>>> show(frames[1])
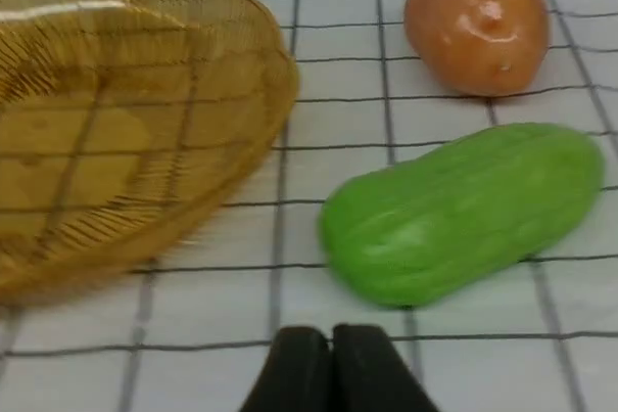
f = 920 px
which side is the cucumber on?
Right.
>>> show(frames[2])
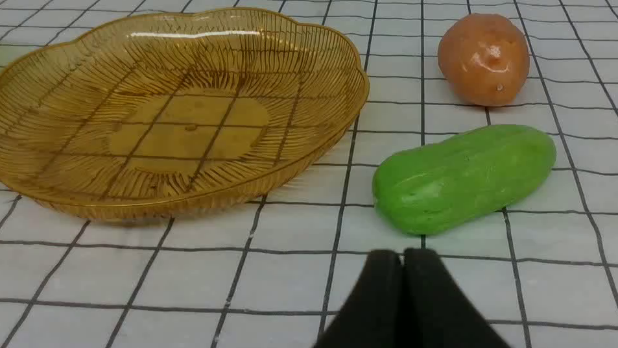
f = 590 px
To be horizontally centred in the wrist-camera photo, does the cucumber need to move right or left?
Left.
